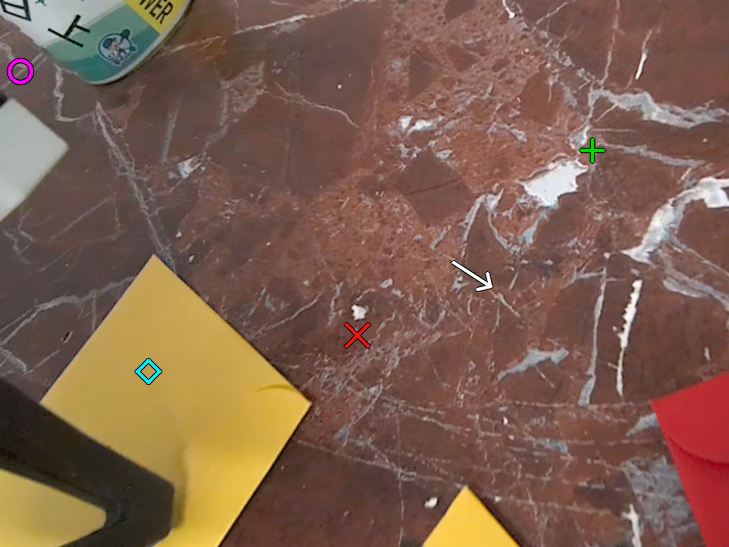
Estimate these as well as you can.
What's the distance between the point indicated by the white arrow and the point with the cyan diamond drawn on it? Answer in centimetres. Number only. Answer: 13.6
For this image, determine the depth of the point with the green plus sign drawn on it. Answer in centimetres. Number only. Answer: 21.4
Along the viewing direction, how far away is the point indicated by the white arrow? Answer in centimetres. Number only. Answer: 21.6
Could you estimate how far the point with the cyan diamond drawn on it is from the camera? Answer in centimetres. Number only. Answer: 27.9
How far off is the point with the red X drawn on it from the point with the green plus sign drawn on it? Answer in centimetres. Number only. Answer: 9.8
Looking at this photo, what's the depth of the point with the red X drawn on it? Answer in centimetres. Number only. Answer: 23.6
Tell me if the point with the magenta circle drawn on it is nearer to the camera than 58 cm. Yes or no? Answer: yes
